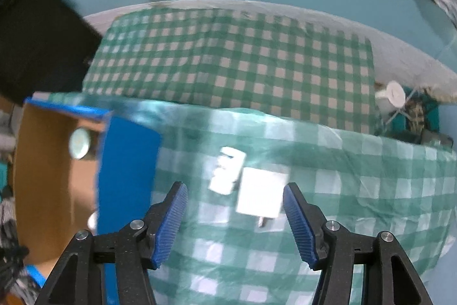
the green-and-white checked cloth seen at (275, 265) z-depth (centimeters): 21
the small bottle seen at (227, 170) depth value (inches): 8
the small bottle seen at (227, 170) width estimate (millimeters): 29
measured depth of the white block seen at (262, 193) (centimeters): 20
